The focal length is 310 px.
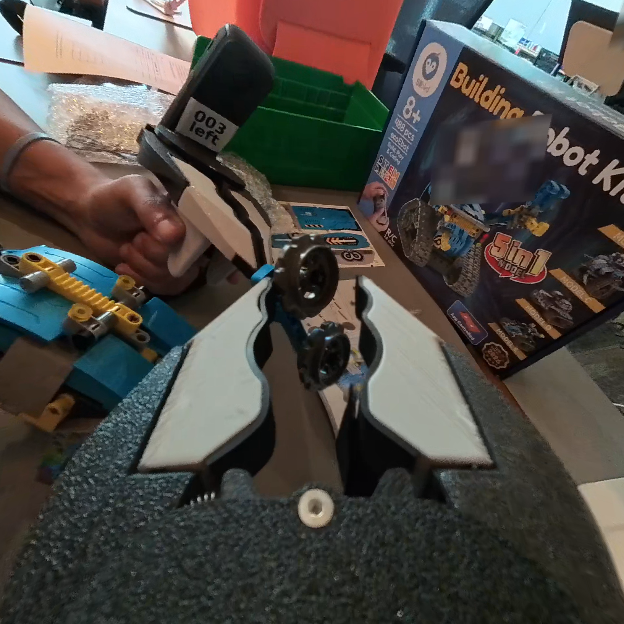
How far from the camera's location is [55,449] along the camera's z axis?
15.4 cm

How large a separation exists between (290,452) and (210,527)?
19.6 cm

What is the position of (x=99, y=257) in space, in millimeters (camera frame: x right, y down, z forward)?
(-182, -47, 270)

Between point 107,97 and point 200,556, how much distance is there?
0.501 m

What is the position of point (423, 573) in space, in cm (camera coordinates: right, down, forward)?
(1.6, 3.8, 4.4)

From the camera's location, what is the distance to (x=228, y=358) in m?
0.089

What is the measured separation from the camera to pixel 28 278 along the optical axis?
0.447ft

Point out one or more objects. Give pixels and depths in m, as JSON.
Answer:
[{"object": "blue beam", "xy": [285, 316], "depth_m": 0.146}]

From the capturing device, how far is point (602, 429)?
34.1 cm

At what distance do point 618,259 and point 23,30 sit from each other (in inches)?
30.22

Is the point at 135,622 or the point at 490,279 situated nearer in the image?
the point at 135,622

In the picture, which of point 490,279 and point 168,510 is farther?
point 490,279

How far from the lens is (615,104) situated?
146.1 cm

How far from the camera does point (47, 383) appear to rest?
0.455 feet

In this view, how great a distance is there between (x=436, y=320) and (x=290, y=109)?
460mm

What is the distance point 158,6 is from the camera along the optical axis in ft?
2.553

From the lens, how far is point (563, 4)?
297.8 centimetres

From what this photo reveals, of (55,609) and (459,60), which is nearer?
(55,609)
